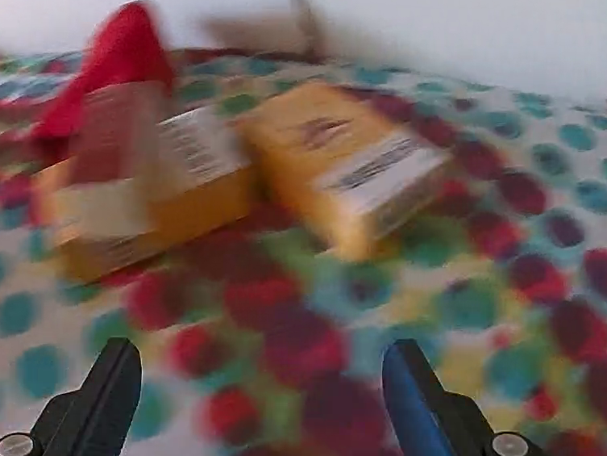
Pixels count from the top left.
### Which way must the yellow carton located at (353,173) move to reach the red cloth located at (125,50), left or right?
left

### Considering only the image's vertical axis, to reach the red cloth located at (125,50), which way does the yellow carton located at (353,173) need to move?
up

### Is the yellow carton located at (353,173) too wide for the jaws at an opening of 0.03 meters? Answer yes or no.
yes

